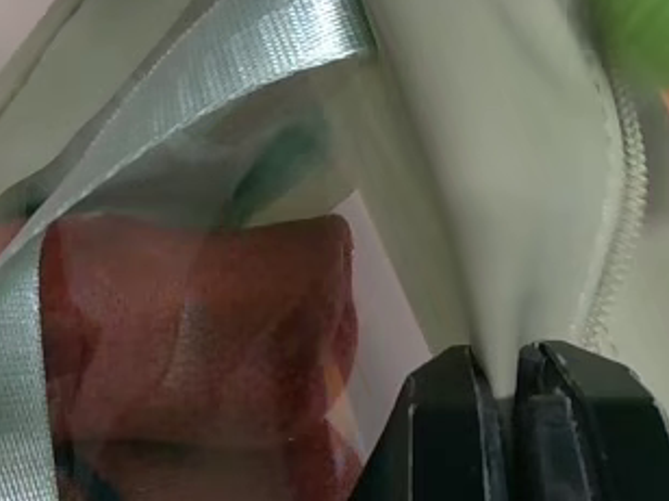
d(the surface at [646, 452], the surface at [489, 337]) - 0.025 metres.
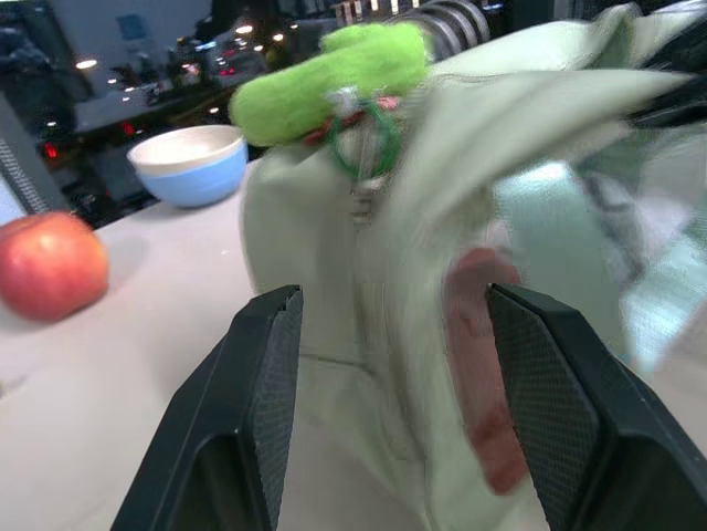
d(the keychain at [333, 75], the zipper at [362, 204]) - 0.044 metres.
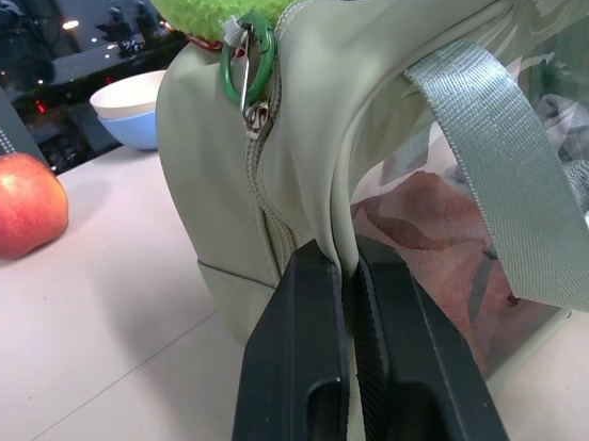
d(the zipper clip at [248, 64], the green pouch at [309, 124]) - 0.035 metres.
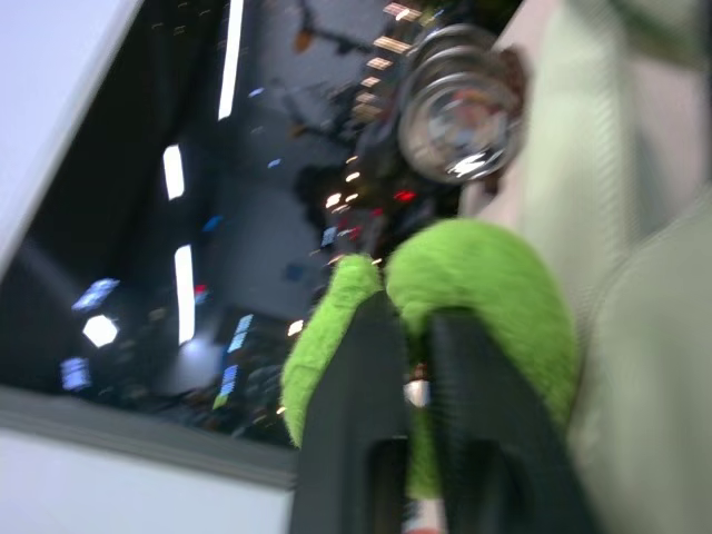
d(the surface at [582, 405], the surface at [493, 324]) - 0.030 metres.
